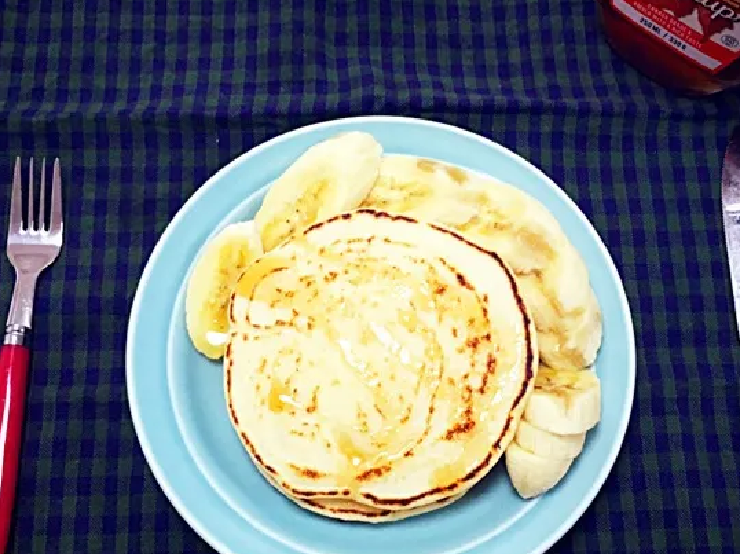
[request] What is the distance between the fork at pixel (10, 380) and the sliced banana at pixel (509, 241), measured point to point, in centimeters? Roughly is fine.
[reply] Approximately 21 cm.
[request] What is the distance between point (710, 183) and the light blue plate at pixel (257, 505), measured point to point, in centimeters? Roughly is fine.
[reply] Approximately 24 cm.
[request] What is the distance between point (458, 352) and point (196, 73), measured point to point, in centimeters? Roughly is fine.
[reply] Approximately 19 cm.
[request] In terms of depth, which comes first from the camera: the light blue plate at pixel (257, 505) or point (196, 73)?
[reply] The light blue plate at pixel (257, 505).
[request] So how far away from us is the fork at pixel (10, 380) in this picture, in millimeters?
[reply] Approximately 547 mm.
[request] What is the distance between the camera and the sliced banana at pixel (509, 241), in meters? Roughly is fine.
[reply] Approximately 0.54 m.
